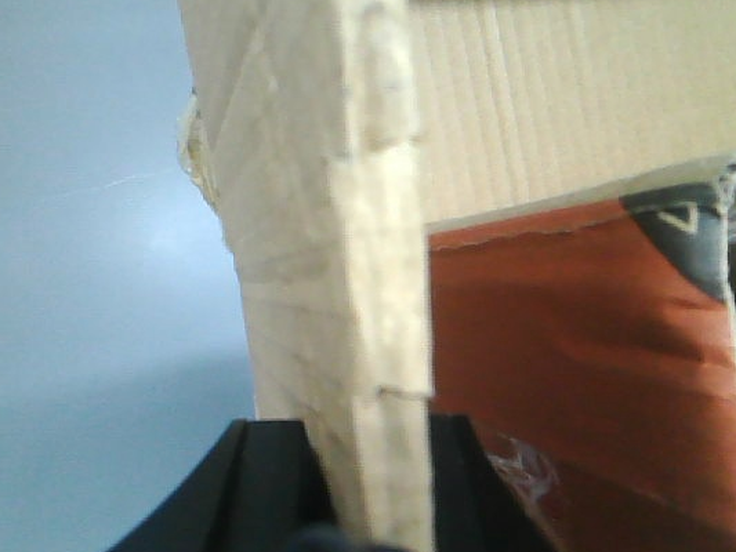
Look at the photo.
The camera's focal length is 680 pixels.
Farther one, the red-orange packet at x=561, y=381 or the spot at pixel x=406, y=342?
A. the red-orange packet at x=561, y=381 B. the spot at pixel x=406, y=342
A

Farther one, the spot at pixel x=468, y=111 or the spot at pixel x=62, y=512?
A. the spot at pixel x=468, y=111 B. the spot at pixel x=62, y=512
B

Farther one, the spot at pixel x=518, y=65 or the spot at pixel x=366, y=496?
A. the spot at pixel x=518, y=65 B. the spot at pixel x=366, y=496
A

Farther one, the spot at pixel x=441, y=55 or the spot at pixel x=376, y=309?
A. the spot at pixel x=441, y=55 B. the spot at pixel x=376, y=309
A

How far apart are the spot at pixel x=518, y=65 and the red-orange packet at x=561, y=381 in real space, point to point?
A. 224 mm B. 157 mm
B

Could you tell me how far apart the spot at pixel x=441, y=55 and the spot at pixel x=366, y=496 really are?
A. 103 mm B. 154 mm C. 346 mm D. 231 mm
D

